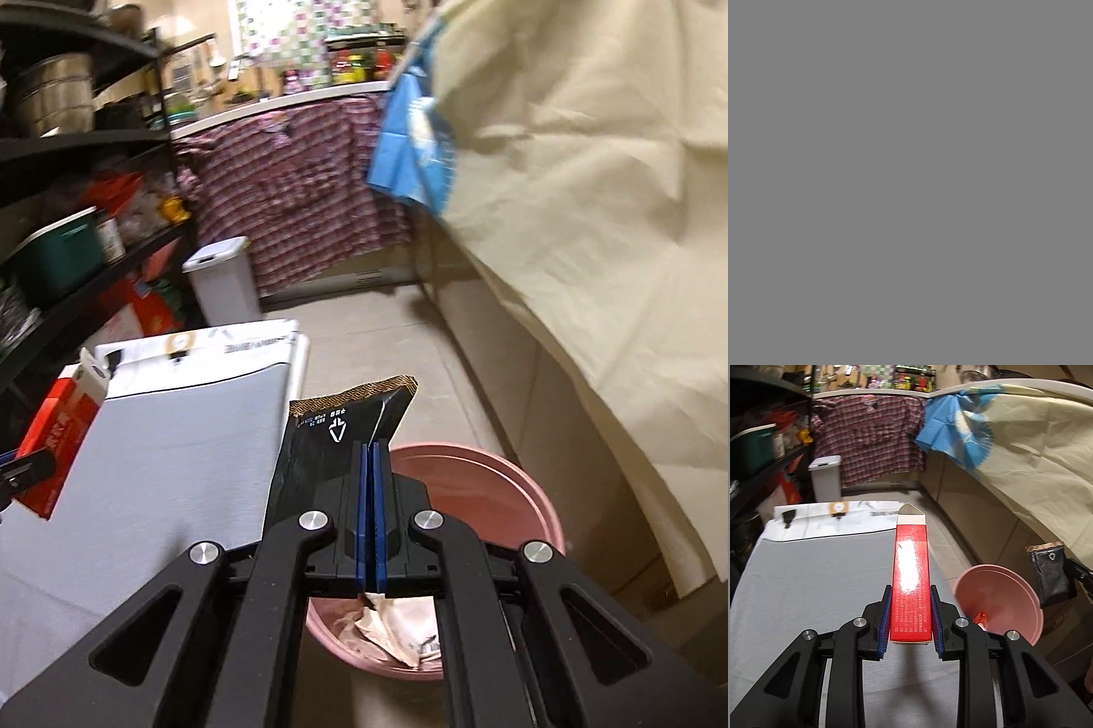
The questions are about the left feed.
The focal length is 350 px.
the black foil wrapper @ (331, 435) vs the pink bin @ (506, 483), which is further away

the pink bin

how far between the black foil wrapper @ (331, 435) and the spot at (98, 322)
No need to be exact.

889 mm

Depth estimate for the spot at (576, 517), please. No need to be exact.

336 mm

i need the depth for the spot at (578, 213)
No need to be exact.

201 mm

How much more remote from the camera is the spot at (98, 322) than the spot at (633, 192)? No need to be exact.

568 mm

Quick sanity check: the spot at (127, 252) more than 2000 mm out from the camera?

no

